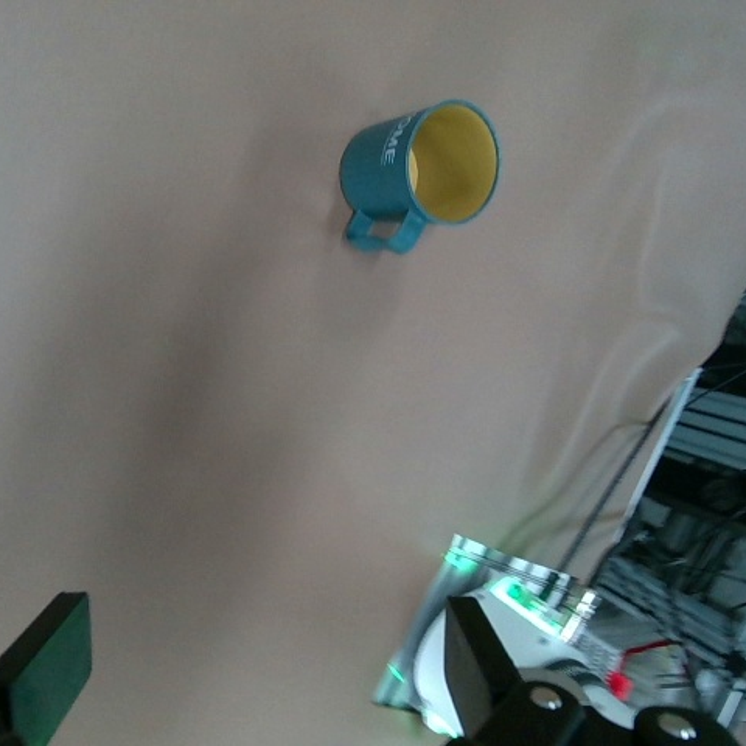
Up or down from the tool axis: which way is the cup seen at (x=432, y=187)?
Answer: up
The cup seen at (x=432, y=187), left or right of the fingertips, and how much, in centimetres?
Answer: 10.6 centimetres to the right
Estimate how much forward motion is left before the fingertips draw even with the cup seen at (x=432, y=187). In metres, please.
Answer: 0.318 metres
